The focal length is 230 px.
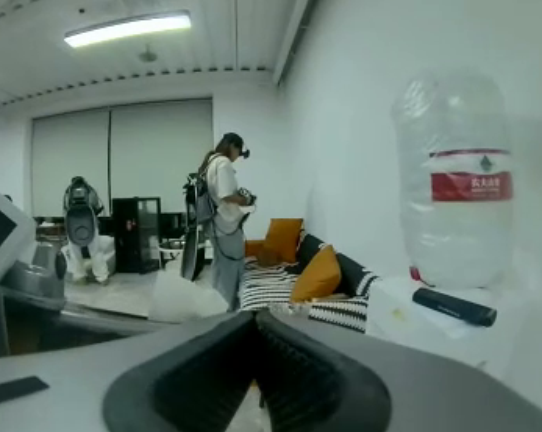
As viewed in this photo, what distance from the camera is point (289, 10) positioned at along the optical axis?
5.933 feet

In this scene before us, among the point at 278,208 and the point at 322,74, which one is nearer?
the point at 322,74

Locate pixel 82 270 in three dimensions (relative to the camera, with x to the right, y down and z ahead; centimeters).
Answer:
(-232.8, 72.0, 242.4)

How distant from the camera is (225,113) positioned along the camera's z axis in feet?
10.113

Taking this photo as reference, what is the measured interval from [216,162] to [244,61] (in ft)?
6.601

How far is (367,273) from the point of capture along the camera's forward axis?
1.172 m

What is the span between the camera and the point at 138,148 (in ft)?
10.351

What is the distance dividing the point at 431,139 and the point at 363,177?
0.867m

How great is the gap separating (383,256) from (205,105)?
317.2 cm

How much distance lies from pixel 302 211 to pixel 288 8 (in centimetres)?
208.8

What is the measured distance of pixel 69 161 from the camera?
302.8 centimetres

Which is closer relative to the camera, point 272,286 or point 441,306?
point 441,306

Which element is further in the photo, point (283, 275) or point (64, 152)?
point (64, 152)

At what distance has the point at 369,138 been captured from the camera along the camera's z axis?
1.149 m

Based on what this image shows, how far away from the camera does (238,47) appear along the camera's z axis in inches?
95.72

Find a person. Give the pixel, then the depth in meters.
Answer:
(221,205), 1.716 meters

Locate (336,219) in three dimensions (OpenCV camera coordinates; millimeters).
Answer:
(466, 26, 1649)

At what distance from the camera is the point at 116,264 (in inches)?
112.38
